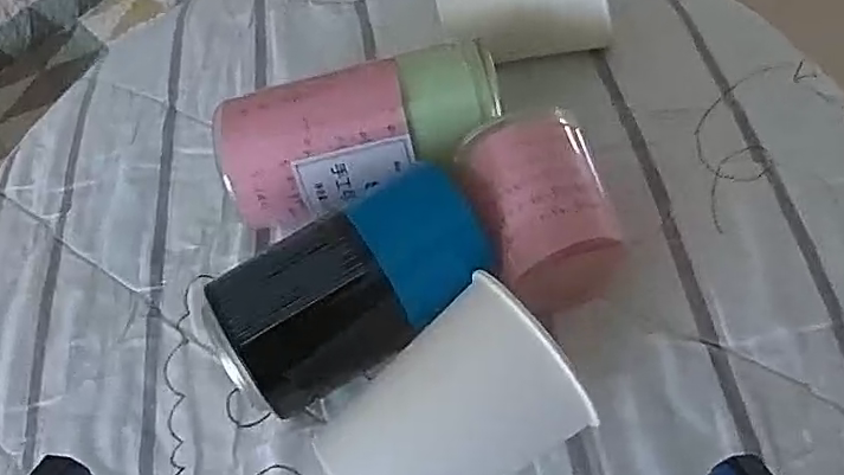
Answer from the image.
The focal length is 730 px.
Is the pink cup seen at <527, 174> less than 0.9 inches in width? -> No
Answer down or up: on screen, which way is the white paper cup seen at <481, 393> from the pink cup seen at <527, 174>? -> Down
